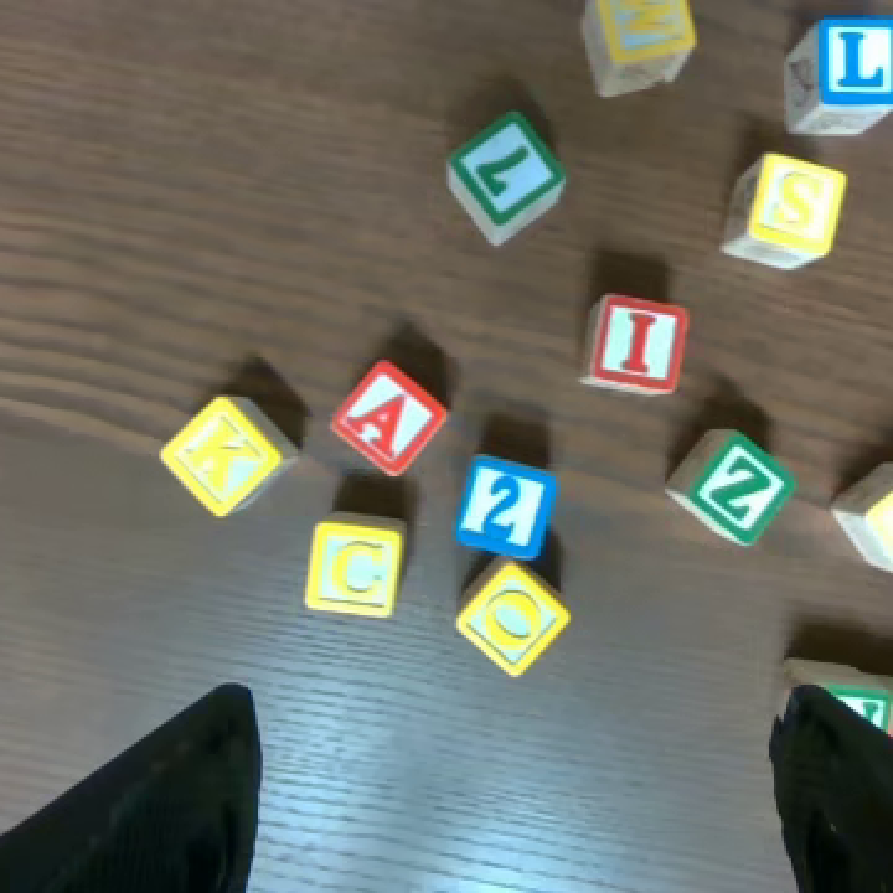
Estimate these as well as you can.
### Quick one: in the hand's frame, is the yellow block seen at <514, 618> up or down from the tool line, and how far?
Down 103 millimeters

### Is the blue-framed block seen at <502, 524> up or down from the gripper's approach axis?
Down

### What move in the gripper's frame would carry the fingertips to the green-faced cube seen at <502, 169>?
Left 3 millimeters, up 37 millimeters, forward 215 millimeters

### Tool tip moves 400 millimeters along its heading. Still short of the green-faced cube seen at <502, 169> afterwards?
Nope

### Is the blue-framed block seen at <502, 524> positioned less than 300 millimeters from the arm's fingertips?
Yep

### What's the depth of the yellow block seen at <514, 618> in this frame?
278 millimeters

